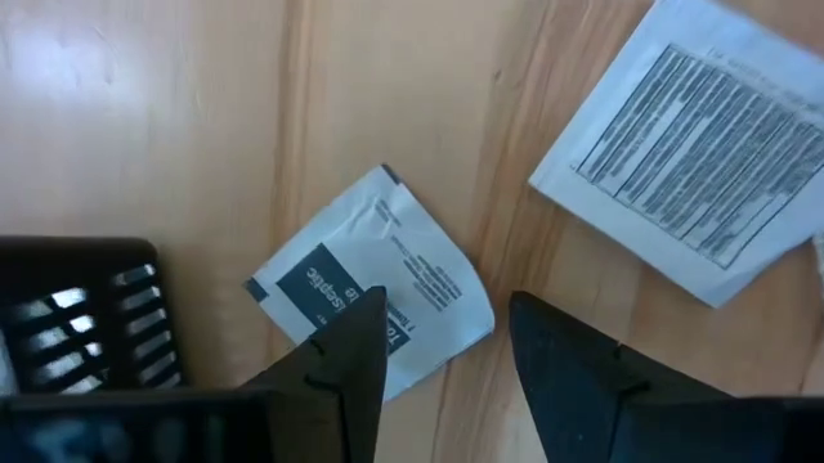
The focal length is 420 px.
Q: From the wrist camera view, is the black basket at pixel (86, 332) on the gripper's left side? (yes/no)
A: Yes
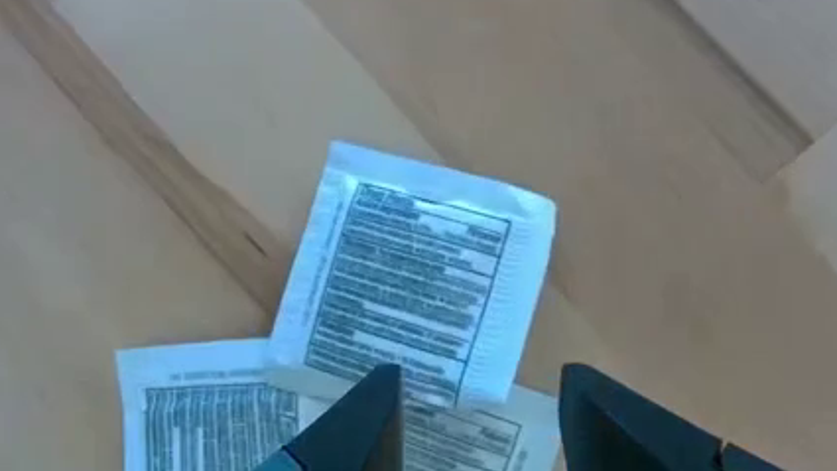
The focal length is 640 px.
Q: From the wrist camera view, is the white packet at pixel (418, 274) on the gripper's left side? (yes/no)
A: Yes
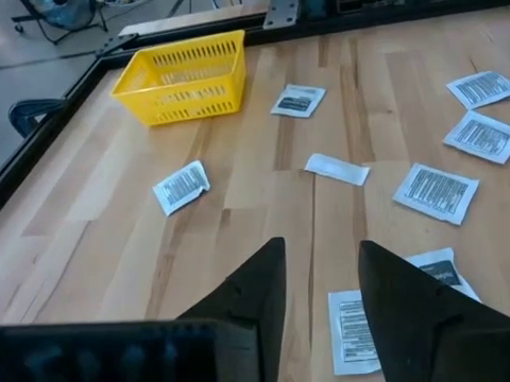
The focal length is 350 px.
Q: From the wrist camera view, is the white packet at pixel (436, 192) on the gripper's left side? (yes/no)
A: No
